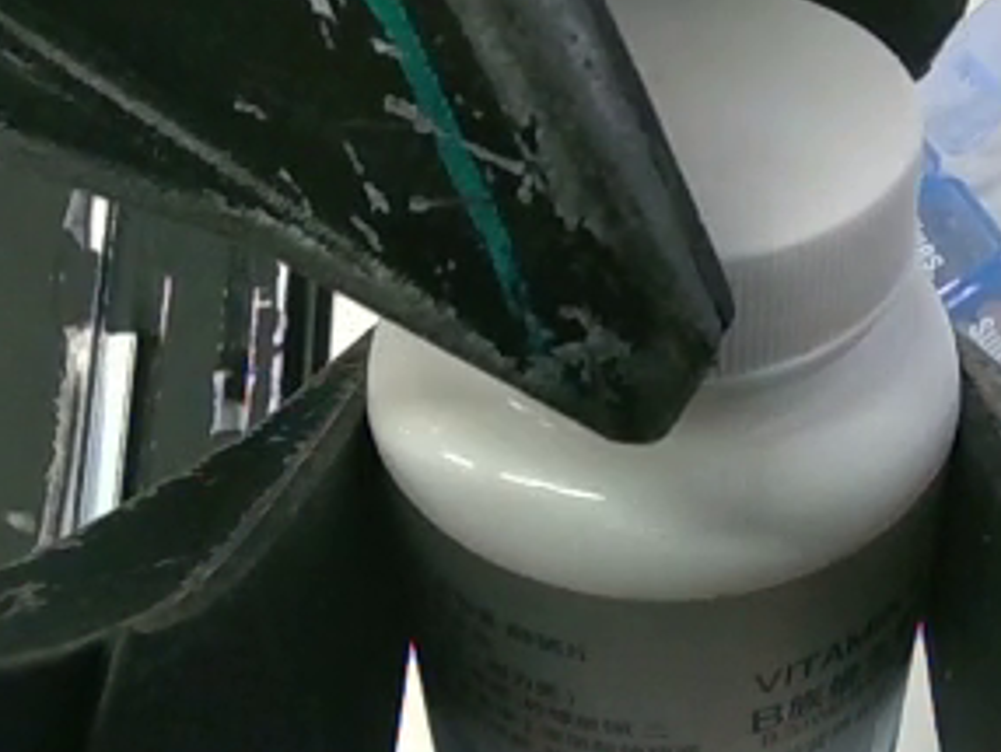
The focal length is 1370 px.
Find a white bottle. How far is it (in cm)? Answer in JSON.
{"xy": [663, 627], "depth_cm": 9.8}
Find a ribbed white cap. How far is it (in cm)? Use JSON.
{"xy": [785, 110], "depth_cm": 9.8}
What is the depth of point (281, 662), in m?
0.090
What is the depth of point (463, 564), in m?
0.102
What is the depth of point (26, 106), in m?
0.084
